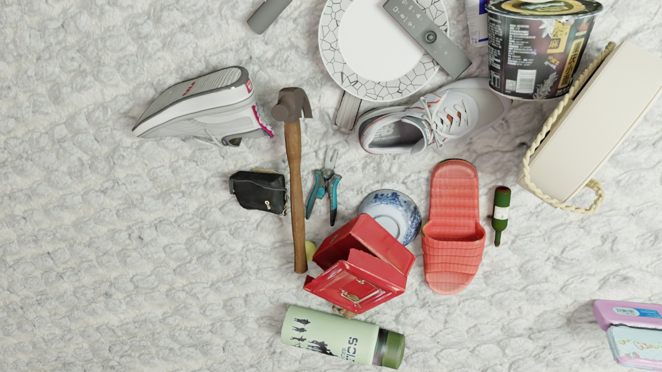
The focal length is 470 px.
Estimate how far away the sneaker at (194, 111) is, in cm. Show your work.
Edges: (131, 130), (255, 96)
Real span across the view ≈ 21.7 cm
Apparent span = sqrt((255 - 131)^2 + (130 - 96)^2) = 129 px
Distance = focal length * real span / apparent span = 470 * 21.7 / 129 = 79.1 cm
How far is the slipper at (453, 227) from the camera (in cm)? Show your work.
Edges: (453, 159), (453, 293)
Real span across the view ≈ 22.3 cm
Apparent span = 293 - 159 = 134 px
Distance = focal length * real span / apparent span = 470 * 22.3 / 134 = 78.2 cm
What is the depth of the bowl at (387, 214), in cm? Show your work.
Edges: (366, 195), (419, 231)
Real span across the view ≈ 10.9 cm
Apparent span = sqrt((419 - 366)^2 + (231 - 195)^2) = 64 px
Distance = focal length * real span / apparent span = 470 * 10.9 / 64 = 80.0 cm
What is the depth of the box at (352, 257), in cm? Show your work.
Edges: (372, 217), (306, 290)
Real span across the view ≈ 16.8 cm
Apparent span = sqrt((372 - 306)^2 + (290 - 217)^2) = 98 px
Distance = focal length * real span / apparent span = 470 * 16.8 / 98 = 80.6 cm
